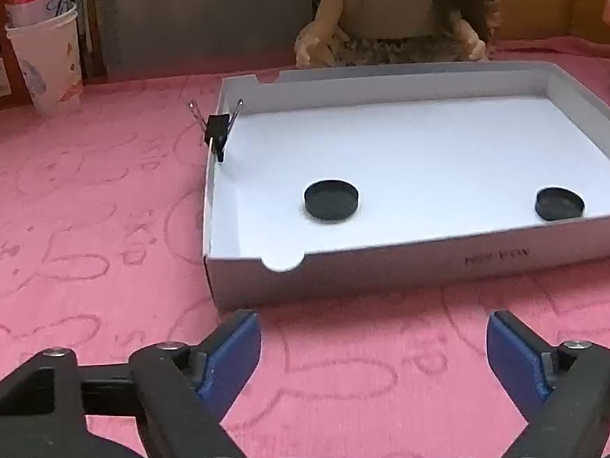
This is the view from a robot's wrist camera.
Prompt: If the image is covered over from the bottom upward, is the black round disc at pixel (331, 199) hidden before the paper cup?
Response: Yes

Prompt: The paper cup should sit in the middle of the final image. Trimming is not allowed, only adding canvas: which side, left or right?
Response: Left

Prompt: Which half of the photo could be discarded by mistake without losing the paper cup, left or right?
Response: Right

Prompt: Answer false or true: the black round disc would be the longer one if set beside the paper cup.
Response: False

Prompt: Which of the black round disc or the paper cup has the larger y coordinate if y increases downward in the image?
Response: The black round disc

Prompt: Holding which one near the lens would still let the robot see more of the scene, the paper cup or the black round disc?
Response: The black round disc

